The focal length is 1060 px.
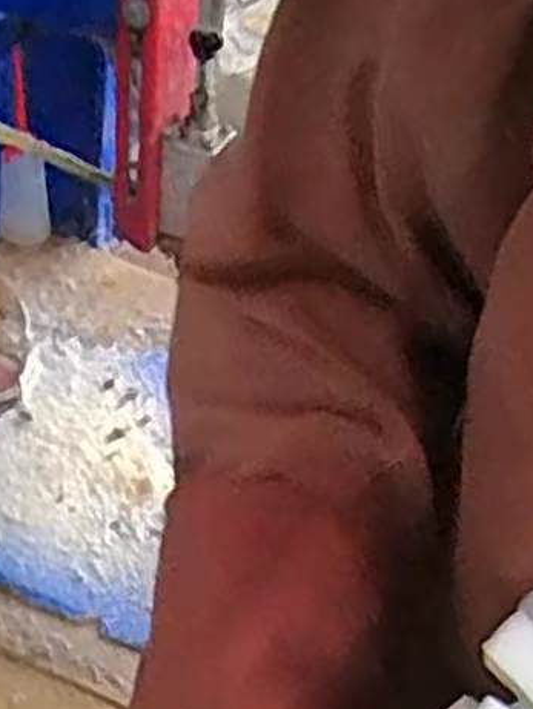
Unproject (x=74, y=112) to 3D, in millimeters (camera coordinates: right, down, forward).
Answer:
(-195, -244, 1077)

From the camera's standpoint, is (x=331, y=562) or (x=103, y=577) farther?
(x=103, y=577)

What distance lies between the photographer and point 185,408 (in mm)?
403

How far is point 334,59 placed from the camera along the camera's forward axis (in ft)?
1.121

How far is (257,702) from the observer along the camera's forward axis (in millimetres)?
321

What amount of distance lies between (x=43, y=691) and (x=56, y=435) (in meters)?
0.240

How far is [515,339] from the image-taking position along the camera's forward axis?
0.285 metres

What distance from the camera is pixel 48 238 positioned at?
1094 millimetres

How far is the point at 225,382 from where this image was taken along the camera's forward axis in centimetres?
38.9

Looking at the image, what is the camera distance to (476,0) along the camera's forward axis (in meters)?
0.263

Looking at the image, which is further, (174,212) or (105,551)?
(105,551)

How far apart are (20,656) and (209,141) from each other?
1.179 feet

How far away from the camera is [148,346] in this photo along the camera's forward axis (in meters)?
0.970

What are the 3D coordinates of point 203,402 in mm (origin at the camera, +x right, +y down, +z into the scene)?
(-24, 18, 397)

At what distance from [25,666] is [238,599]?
40.7 cm

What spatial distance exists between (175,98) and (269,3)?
7.677 ft

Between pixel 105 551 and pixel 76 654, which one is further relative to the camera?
pixel 105 551

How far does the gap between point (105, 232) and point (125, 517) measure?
386 millimetres

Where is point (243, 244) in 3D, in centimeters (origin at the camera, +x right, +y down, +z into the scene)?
(-0.9, -3.7, 37.0)

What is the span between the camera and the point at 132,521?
801 millimetres

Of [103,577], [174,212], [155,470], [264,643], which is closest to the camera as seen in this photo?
[264,643]

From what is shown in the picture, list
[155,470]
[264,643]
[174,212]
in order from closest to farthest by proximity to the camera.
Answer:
[264,643] → [174,212] → [155,470]

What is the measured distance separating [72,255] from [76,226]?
0.063 m
